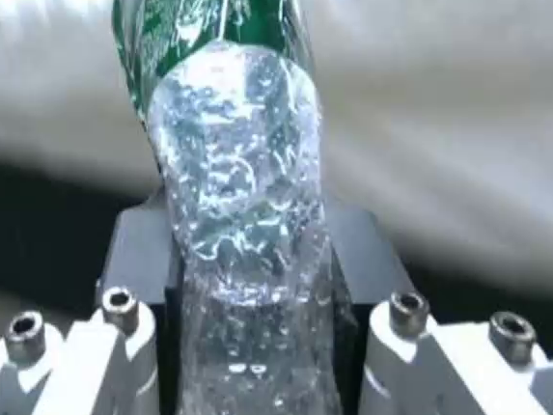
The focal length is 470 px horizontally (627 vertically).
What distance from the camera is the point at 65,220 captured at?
469mm

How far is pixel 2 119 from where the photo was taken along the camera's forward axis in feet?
1.392

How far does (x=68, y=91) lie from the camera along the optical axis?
39.5 cm

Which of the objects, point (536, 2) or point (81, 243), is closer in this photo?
point (536, 2)

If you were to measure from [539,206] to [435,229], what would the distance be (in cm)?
7.6

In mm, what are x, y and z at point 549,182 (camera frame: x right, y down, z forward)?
(207, -14, 394)

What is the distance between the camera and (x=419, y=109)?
0.383 metres

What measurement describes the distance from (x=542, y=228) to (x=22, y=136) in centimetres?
46.9

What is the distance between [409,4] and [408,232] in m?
0.144

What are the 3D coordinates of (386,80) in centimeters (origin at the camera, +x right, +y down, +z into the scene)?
(8.2, -7.3, 37.7)

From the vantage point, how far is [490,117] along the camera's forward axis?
0.385m

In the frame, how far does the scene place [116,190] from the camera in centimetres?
46.3

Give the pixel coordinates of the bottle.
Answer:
(235, 162)

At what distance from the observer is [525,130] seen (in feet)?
1.267

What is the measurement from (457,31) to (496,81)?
4.2 cm

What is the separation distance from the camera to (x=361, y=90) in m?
0.379
